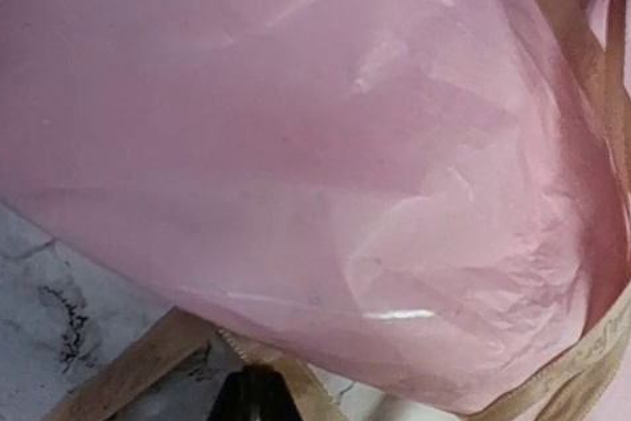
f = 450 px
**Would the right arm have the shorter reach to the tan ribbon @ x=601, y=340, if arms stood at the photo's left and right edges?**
yes

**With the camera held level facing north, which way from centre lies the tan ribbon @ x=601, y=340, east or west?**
east

